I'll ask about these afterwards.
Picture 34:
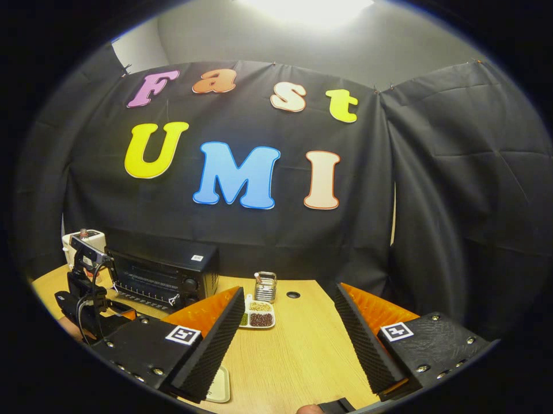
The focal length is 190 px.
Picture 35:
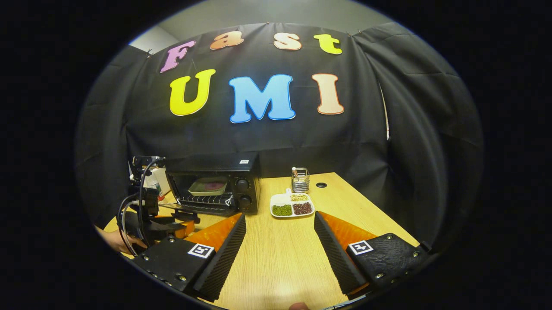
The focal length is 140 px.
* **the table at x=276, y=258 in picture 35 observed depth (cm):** 25
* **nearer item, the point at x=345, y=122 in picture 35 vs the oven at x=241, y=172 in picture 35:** oven at x=241, y=172 in picture 35
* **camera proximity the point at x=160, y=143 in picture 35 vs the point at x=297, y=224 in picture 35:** point at x=297, y=224 in picture 35
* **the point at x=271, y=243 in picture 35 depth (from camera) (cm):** 31
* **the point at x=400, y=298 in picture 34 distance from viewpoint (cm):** 65
